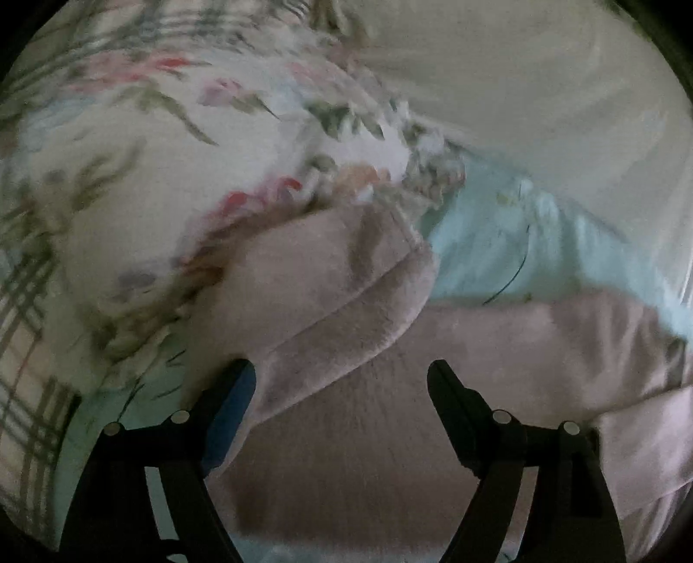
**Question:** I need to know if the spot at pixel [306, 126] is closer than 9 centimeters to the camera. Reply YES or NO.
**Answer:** NO.

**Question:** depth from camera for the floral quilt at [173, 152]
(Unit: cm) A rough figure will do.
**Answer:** Around 14 centimeters.

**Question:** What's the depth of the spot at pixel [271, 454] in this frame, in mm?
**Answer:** I'd say 133 millimeters.

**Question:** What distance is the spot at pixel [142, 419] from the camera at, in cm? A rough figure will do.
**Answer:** 13 centimeters, roughly.

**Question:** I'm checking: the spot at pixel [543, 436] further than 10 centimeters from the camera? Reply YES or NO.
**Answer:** NO.

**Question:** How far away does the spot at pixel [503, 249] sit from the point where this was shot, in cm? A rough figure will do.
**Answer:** Somewhere near 23 centimeters.

